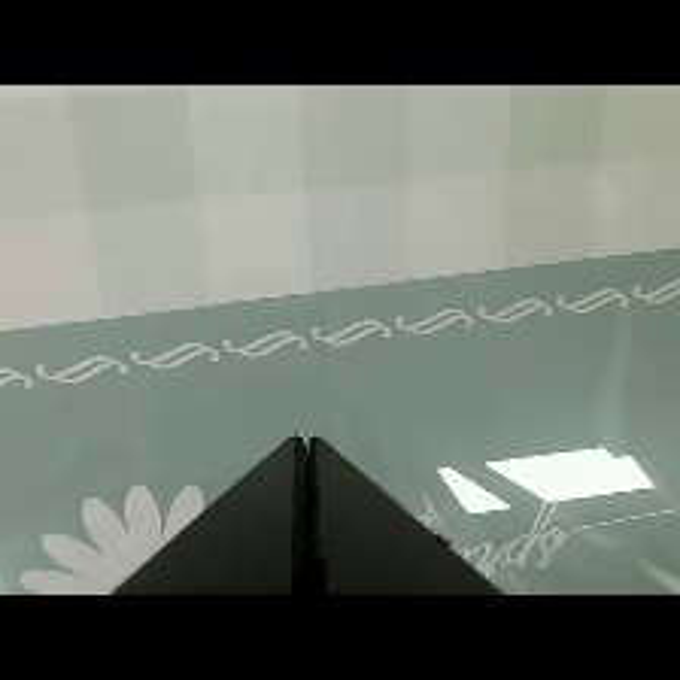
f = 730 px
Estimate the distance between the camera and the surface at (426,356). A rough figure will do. 31 cm or so.
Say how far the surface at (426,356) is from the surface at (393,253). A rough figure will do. About 5 cm, straight-line.
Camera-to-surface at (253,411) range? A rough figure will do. The depth is 30 cm.
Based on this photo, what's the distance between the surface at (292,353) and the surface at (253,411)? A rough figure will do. Roughly 3 cm.
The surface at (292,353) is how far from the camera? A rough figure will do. The surface at (292,353) sits about 30 cm away.
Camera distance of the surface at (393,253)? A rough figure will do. 29 cm or so.
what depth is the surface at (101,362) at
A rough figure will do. Maybe 28 cm.
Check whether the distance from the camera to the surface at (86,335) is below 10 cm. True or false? False
